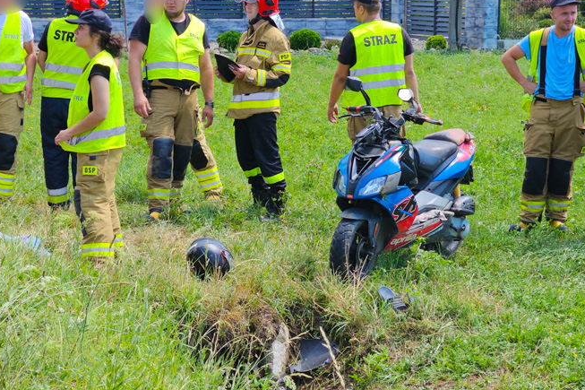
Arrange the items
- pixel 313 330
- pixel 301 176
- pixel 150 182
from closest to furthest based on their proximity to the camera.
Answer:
pixel 313 330, pixel 150 182, pixel 301 176

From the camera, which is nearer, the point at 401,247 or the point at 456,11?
the point at 401,247

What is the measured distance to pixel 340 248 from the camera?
16.4ft

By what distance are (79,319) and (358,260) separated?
2.11 meters

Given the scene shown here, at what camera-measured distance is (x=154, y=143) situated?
642 centimetres

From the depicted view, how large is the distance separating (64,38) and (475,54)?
49.4 ft

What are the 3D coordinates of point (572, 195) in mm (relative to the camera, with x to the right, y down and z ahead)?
(2825, 8, 7473)

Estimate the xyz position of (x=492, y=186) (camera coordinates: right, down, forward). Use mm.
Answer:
(2077, -85, 7679)

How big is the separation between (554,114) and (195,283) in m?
3.67

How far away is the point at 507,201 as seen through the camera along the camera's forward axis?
7315 millimetres

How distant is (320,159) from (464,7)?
50.7ft

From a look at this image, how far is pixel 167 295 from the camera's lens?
185 inches

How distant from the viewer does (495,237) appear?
612 cm

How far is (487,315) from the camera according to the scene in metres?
4.65

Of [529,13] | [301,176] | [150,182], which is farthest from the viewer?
[529,13]

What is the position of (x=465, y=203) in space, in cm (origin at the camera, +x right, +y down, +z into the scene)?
(137, 6, 586)

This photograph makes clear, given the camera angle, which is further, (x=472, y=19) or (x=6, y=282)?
(x=472, y=19)

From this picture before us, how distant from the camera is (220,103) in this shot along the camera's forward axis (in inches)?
496

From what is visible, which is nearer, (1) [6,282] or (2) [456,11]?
(1) [6,282]

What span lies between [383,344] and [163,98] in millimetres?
3154

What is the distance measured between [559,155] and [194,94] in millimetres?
3342

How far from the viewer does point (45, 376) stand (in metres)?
3.21

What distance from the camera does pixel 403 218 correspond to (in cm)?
527
